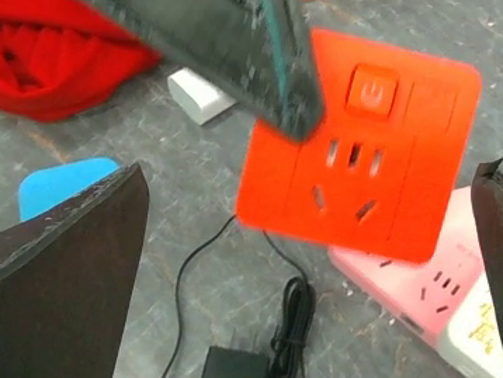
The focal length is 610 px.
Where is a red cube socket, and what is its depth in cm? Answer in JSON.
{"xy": [350, 189], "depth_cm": 17.0}
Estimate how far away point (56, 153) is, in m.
0.432
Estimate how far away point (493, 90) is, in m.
0.515
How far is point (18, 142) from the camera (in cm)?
43.4
